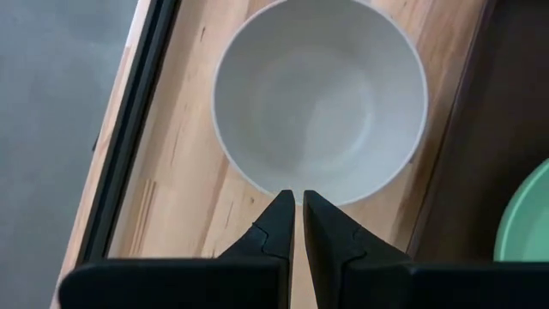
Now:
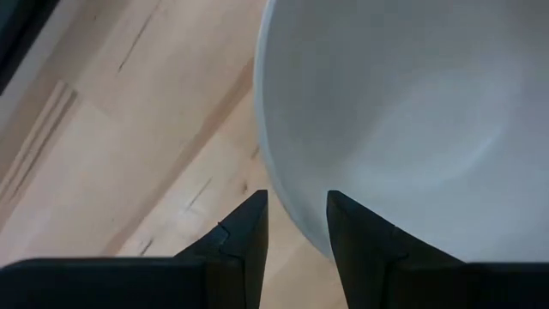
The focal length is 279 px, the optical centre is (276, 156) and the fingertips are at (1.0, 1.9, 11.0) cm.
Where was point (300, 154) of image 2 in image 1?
[266, 167]
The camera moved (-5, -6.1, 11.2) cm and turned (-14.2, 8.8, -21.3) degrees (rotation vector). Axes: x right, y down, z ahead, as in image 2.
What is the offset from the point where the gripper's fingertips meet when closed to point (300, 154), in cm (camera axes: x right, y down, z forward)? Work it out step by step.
Same point in image 1: (266, 167)
Lens distortion: small
With the camera's turn undone = (266, 167) rotated by (14.2, -8.8, 21.3) degrees = (232, 85)
Shift in y = 85 - 154 = -69 px
Pixels from centre = 85 - 156 = -71 px
Depth = (focal length * move down - pixels from centre * move ahead) / shift = (279 * (-6.1) - (-71) * 11.2) / (-69) = (-1701.9 - (-795.2)) / (-69) = -906.7 / (-69) = 13.1 cm
Right of the camera = (x - centre x) * depth / focal length = (300 - 276) * 13.1 / 279 = 1.1 cm
Down from the camera = (y - centre y) * depth / focal length = (154 - 156) * 13.1 / 279 = -0.1 cm
Offset = (right, down, depth) - fingertips = (1.1, -0.1, 13.1) - (1.0, 1.9, 11.0) = (0.1, -2.0, 2.1) cm
Would the fingertips close on that exact spot? no
